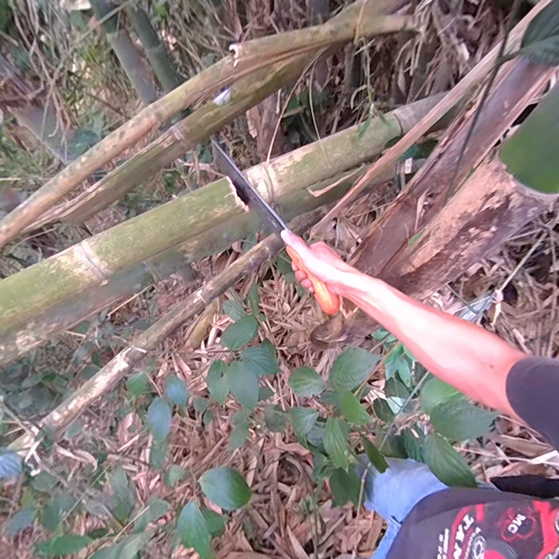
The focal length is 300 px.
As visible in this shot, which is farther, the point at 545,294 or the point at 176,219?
the point at 545,294

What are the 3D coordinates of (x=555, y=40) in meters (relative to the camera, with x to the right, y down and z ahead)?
(0.272, -0.235, 0.300)

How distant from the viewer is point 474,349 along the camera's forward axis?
1.266 ft

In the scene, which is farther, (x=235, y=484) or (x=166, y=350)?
(x=166, y=350)

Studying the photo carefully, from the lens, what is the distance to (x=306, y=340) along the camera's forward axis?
1139mm

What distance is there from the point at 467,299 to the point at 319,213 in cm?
66.9

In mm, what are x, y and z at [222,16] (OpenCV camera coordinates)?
(-204, -940, 1086)

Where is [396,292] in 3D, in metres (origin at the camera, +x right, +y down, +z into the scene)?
(0.175, 0.019, 0.453)

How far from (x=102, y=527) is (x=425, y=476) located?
2.897ft

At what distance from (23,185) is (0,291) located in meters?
1.220

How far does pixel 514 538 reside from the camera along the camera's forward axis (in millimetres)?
256

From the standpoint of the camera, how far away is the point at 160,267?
70.7 cm

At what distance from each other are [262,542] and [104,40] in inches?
78.40

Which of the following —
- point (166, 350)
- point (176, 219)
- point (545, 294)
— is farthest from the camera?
point (166, 350)

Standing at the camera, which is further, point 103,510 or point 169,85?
point 169,85

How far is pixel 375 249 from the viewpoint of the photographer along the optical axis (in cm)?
67.9

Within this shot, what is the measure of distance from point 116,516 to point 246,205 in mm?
980

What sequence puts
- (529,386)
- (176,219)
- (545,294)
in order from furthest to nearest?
(545,294)
(176,219)
(529,386)

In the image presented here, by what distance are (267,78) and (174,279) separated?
5.161 feet

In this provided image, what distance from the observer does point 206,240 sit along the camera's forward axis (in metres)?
0.749

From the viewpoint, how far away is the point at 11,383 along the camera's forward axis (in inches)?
53.53

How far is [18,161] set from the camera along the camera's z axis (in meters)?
1.418

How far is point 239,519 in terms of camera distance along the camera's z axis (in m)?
1.154
